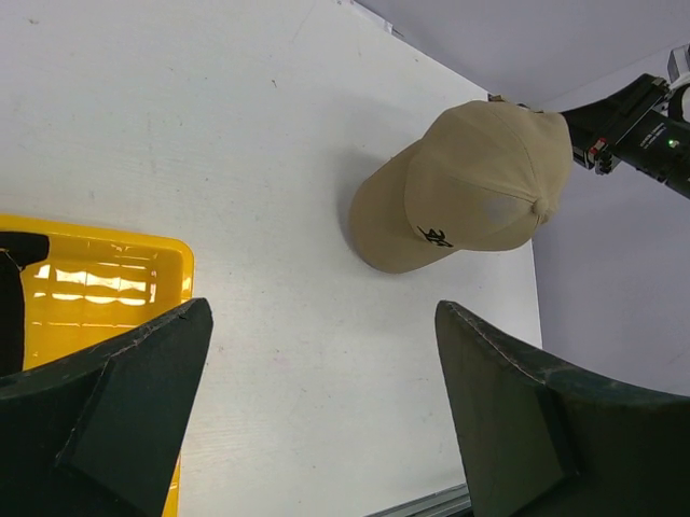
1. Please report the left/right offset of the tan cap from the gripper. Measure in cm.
right 14.0
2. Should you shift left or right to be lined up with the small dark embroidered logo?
right
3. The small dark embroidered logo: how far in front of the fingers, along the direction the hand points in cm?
24.1
